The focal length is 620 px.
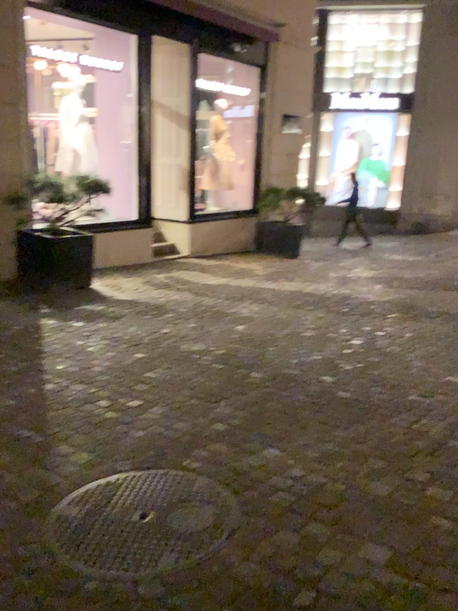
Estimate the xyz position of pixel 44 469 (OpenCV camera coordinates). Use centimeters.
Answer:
(-77, 69, 257)

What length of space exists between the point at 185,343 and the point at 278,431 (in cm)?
156

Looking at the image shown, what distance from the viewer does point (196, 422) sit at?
3064 mm

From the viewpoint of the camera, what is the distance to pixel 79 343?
4.33 m

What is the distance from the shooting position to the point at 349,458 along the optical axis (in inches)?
106

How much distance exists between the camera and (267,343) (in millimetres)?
4409

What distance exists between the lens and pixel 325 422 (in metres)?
3.09

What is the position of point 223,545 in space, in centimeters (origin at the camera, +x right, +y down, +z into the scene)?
(-2, 80, 204)

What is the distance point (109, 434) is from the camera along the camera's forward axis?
291cm

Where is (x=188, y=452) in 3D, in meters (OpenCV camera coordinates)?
(-0.18, 0.65, 2.73)

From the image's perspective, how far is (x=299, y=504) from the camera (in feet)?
7.52

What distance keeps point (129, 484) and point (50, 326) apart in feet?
8.40

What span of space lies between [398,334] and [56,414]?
268cm

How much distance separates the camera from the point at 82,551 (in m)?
2.03

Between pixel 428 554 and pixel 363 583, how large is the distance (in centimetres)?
29

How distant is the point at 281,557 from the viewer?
197 cm
